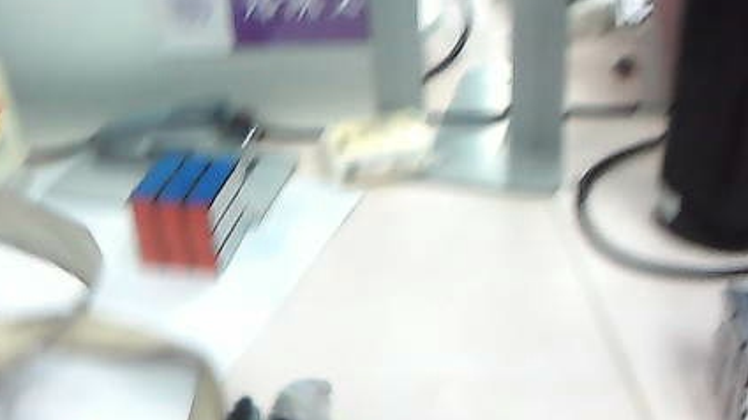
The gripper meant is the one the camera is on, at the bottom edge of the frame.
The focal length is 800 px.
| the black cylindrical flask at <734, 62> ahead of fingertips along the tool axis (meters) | 0.35 |
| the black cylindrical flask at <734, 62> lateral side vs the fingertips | right |
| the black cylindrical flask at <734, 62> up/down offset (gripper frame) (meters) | down: 0.15 |
